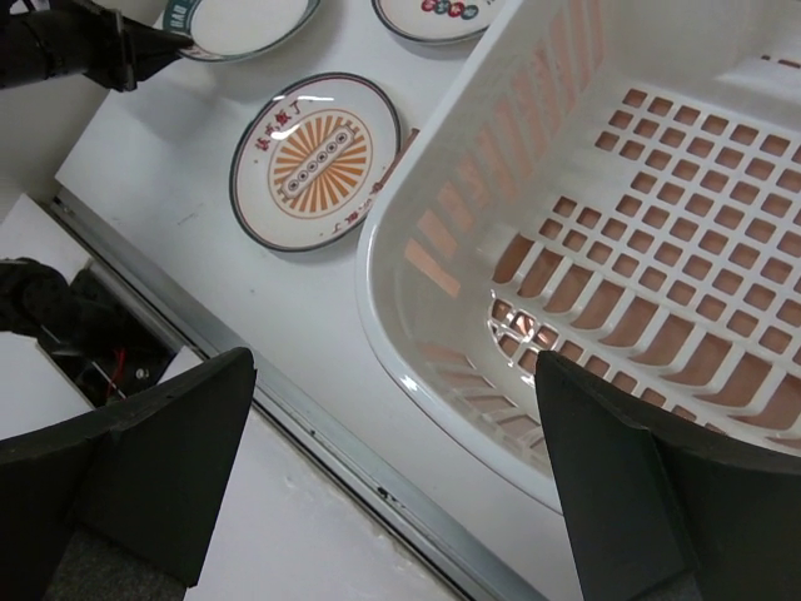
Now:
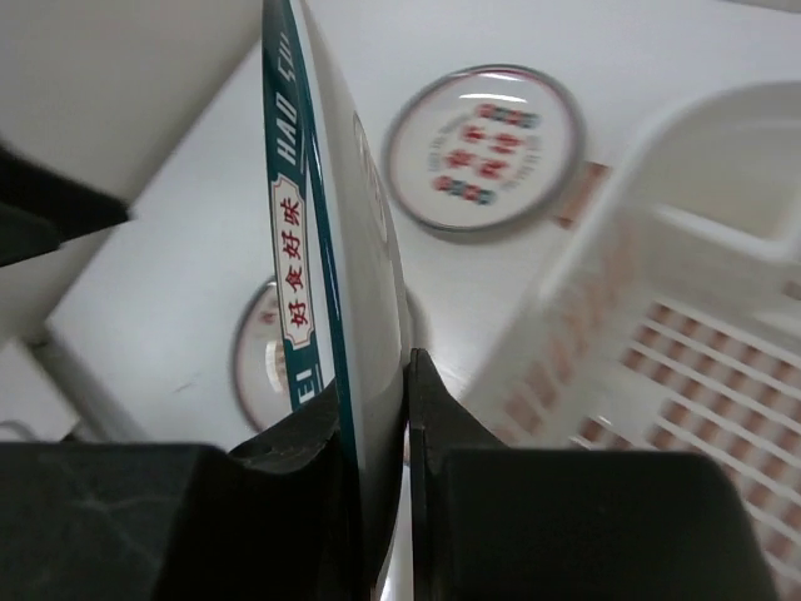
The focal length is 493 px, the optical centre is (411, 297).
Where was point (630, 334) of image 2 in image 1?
[608, 121]
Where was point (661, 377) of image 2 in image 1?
[631, 153]
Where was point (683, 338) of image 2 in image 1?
[656, 117]
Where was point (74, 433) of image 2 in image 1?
[88, 270]
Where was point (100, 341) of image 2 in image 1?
[106, 189]
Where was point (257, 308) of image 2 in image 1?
[254, 135]
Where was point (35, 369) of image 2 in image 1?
[47, 220]
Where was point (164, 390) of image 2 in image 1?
[169, 224]
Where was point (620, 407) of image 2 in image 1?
[593, 184]
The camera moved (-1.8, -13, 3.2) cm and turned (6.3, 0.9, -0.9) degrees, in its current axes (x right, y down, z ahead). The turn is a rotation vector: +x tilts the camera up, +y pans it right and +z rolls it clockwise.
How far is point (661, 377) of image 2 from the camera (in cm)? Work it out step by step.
In image 1: (631, 153)
Lens distortion: small
Corrected for the turn = (631, 153) rotated by (-6.3, -0.9, 0.9) degrees = (618, 214)
Disparity in y = 214 − 377 = -163 px
Pixels from centre = 214 − 297 = -83 px
Depth = (focal length × move down − pixels from centre × move ahead) / disparity = (493 × (-13) − (-83) × 3.2) / (-163) = (-6409 − (-265.6)) / (-163) = -6143.4 / (-163) = 37.7 cm
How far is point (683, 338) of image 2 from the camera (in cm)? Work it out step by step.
In image 1: (656, 117)
Lens distortion: small
Corrected for the turn = (656, 117) rotated by (-6.3, -0.9, 0.9) degrees = (641, 181)
Disparity in y = 181 − 338 = -157 px
Pixels from centre = 181 − 297 = -116 px
Depth = (focal length × move down − pixels from centre × move ahead) / disparity = (493 × (-13) − (-116) × 3.2) / (-157) = (-6409 − (-371.2)) / (-157) = -6037.8 / (-157) = 38.5 cm
